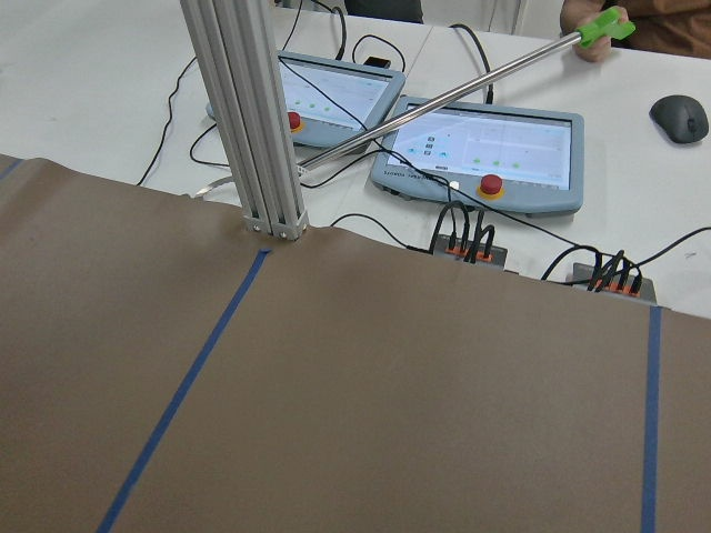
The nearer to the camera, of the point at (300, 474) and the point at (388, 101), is the point at (300, 474).
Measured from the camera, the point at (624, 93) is eight hundred ninety-four millimetres away.
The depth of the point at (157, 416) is four hundred fifty-eight millimetres.
